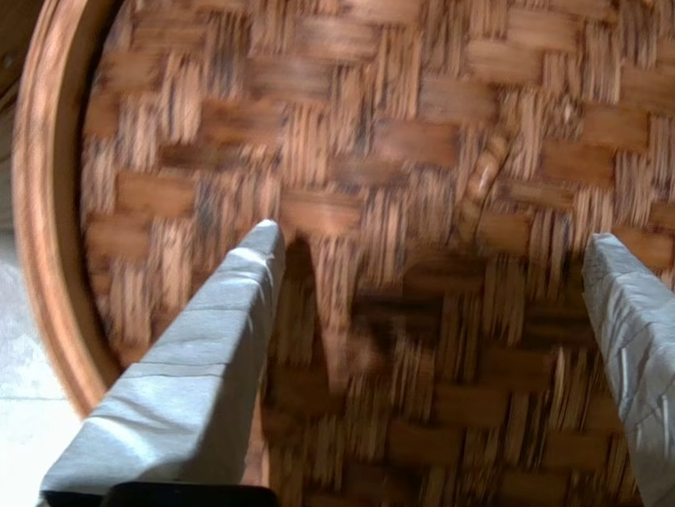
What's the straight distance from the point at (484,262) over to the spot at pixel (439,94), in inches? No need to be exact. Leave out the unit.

2

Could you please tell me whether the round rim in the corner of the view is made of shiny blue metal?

No, it's brown and looks wooden.

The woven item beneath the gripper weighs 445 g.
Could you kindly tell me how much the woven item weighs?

The woven item weighs 445 g.

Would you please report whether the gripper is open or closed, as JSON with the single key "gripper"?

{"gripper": "open"}

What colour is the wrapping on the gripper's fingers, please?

White or pale grey.

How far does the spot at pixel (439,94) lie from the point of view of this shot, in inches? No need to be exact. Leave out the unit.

6

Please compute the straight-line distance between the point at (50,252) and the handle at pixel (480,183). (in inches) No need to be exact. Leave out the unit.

5

